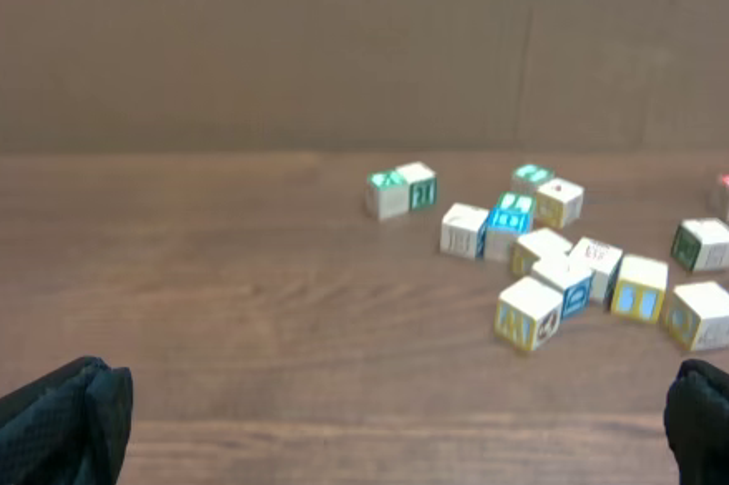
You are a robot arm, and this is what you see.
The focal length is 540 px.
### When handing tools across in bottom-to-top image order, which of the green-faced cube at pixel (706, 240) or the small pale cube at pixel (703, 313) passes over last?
the green-faced cube

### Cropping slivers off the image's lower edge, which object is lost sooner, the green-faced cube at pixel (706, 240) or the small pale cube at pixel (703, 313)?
the small pale cube

